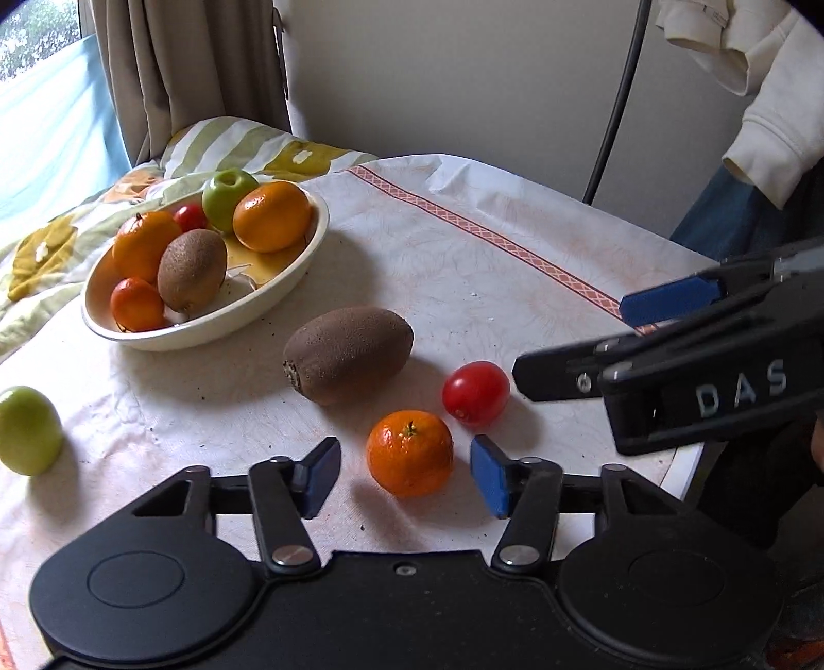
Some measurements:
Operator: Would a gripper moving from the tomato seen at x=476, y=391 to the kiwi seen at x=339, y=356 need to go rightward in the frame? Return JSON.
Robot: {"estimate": "no"}
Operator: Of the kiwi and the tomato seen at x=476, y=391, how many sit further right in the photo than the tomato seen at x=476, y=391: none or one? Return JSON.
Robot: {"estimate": "none"}
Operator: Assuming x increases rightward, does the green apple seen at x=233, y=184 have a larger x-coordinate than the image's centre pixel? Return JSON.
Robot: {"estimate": "no"}
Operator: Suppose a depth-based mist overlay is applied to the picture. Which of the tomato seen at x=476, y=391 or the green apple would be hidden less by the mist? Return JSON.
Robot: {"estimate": "the tomato"}
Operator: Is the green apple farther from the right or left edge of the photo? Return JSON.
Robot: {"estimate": "right"}
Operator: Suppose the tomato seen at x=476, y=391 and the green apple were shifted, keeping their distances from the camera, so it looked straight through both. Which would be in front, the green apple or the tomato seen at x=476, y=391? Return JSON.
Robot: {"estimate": "the tomato"}
